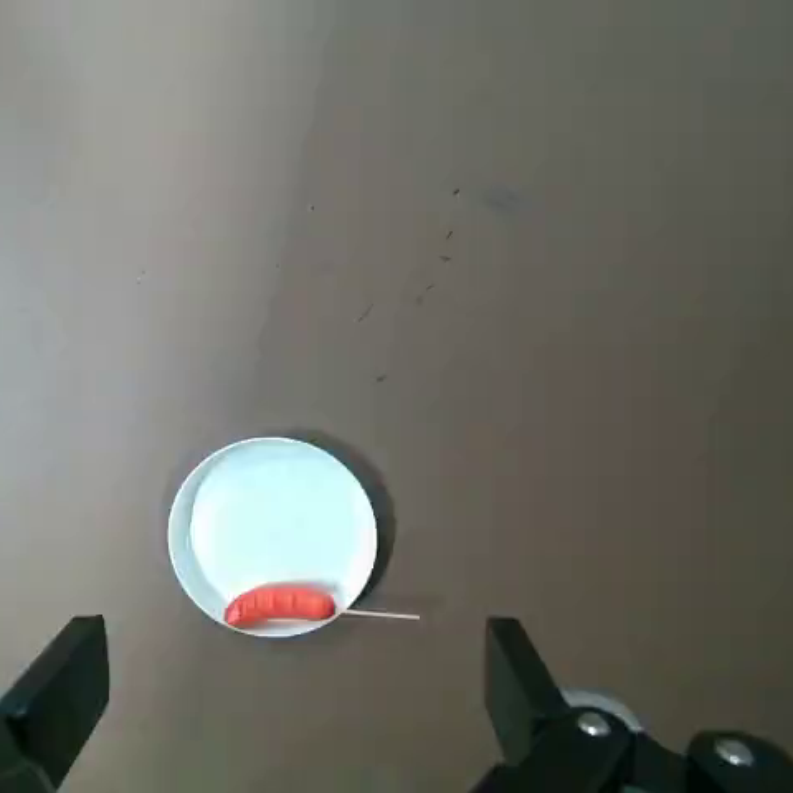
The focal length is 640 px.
After a top-bottom mirror of this image, would the sausage sit in the left or right half? left
Which of the image's two halves, left or right, should you print if you want the sausage out of the print? right
If I pad the canvas so the plate at (270, 511) ends up centred, which side needs no padding, right or left? right
On a centred gripper, which side is a bumper pad against the plate at (270, 511) least needed, left or right? right
